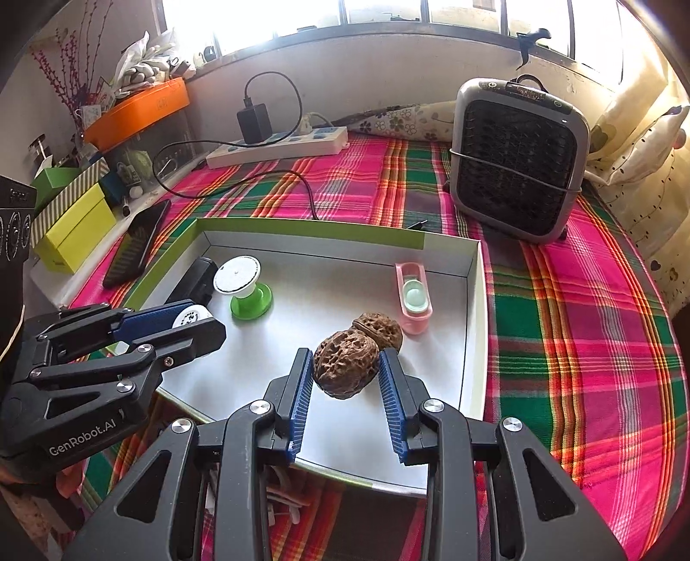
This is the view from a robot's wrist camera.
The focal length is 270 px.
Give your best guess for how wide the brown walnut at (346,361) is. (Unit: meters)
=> The brown walnut at (346,361): about 0.029 meters.
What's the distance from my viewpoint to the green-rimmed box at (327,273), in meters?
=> 0.197 meters, roughly.
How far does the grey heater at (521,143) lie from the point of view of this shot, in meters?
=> About 0.144 meters from the camera.
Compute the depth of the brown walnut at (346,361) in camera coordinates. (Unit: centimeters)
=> Its depth is about 10.3 centimeters.
